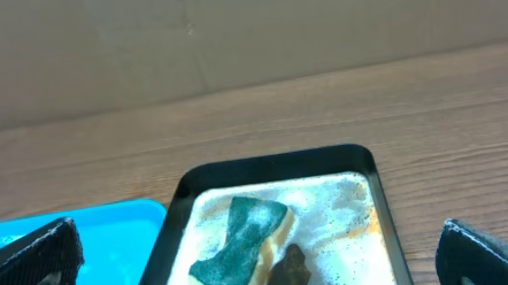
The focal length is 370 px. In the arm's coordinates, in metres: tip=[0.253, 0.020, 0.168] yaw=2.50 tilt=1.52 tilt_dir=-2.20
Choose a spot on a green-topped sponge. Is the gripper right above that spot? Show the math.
Green-topped sponge: pixel (239, 243)
Where the gripper would land: below the picture
Offset right in the picture: about -0.048 m
Offset up in the picture: about 0.136 m
Picture right, in the arm's axes = (cos(yaw), sin(yaw)) = (cos(2.50), sin(2.50)) = (-0.801, 0.598)
Picture up, in the arm's axes = (-sin(yaw), cos(yaw)) = (-0.598, -0.801)
Move = offset right * picture right + offset up * picture up = -0.048 * (-0.801, 0.598) + 0.136 * (-0.598, -0.801) = (-0.043, -0.138) m
Target = tip + move = (0.253, 0.020) + (-0.043, -0.138) = (0.210, -0.118) m
Length of the move = sqrt((-0.043)^2 + (-0.138)^2) = 0.145 m
Lined up (within 0.02 m)? 0.145 >= 0.02, so no
